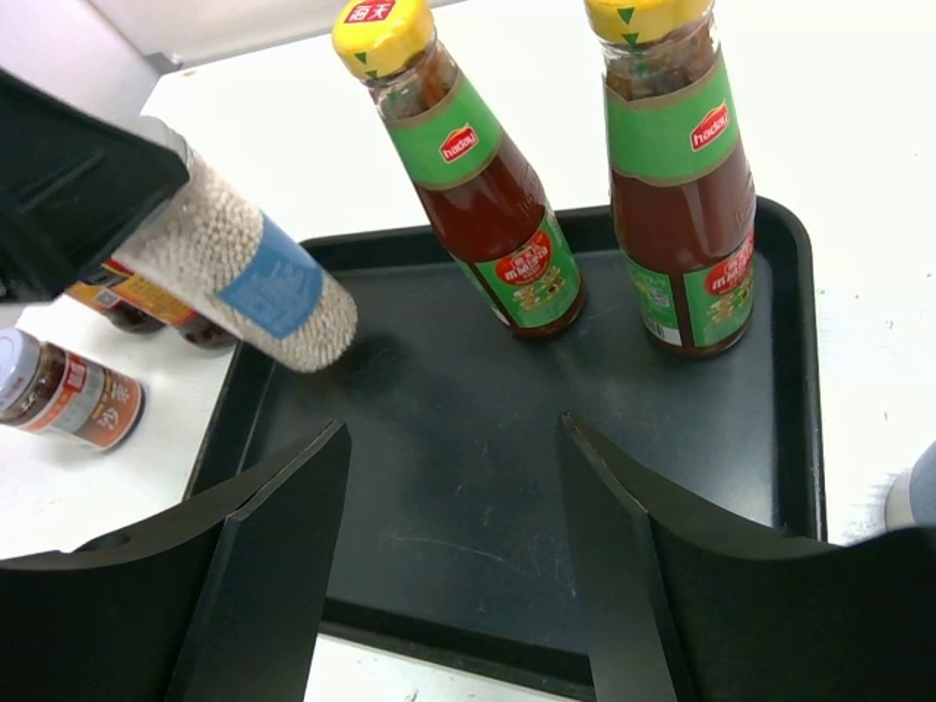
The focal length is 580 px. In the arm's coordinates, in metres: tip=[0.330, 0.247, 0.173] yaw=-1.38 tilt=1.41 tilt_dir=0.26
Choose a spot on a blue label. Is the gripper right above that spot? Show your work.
Blue label: pixel (275, 284)
Spot straight below the gripper: (592, 544)
Gap right in the image ≈ -0.119 m
Gap up in the image ≈ 0.116 m
Image right, in the arm's axes = (cos(yaw), sin(yaw)) = (cos(-1.38), sin(-1.38)) = (0.190, -0.982)
Image up, in the arm's axes = (-sin(yaw), cos(yaw)) = (0.982, 0.190)
Move = gap right × image right + gap up × image up = -0.119 × (0.190, -0.982) + 0.116 × (0.982, 0.190) = (0.091, 0.139) m
Goal = tip + move = (0.330, 0.247) + (0.091, 0.139) = (0.421, 0.386) m
Distance to move = √(0.091² + 0.139²) = 0.166 m
Lined up (within 0.02 m)? 0.166 ≥ 0.02, so no
